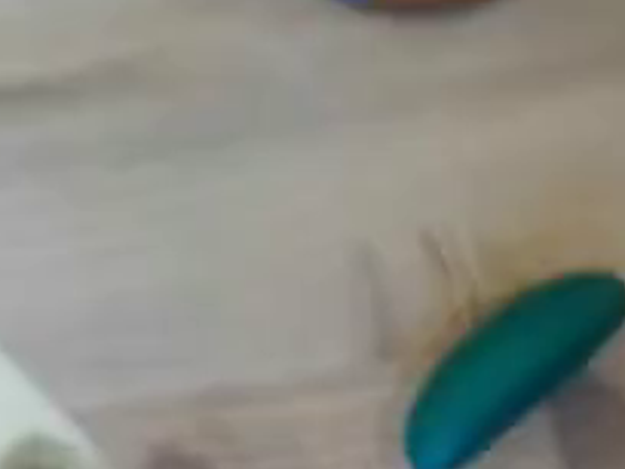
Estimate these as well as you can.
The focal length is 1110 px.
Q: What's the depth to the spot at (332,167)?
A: 42.2 centimetres
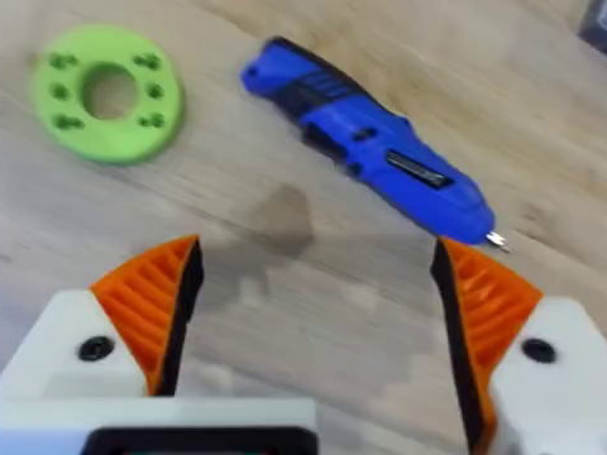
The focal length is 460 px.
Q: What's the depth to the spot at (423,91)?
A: 36.6 centimetres
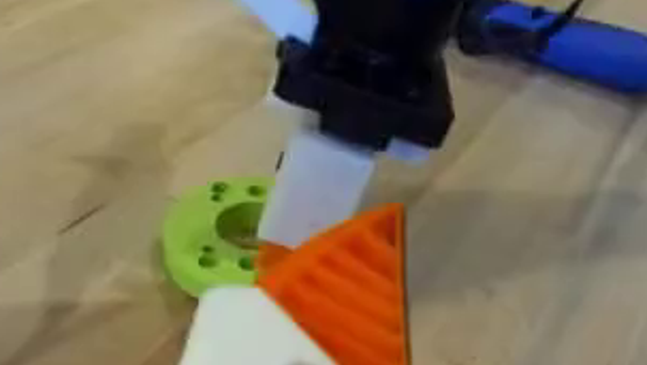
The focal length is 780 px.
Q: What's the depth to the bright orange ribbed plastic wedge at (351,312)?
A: 12.8 centimetres
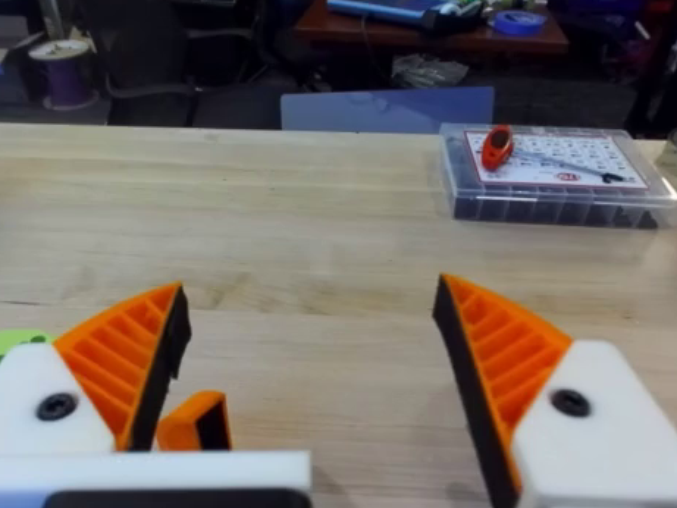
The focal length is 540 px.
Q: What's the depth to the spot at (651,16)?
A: 304.3 centimetres
